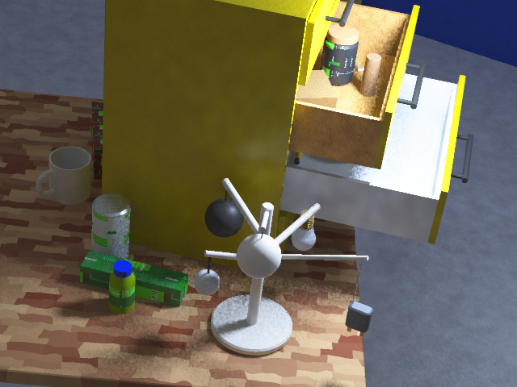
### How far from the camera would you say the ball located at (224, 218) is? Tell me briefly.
Roughly 1.75 m.

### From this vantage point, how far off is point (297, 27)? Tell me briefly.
The depth is 1.61 m.

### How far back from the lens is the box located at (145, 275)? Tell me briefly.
Depth: 1.81 m.

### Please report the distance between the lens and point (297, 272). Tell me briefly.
1.92 m from the camera.

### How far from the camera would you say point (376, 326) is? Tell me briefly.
Looks like 3.20 m.

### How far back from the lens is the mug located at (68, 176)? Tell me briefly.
Somewhere near 1.97 m.

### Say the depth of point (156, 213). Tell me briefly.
The depth is 1.88 m.

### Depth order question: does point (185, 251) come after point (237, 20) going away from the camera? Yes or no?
Yes

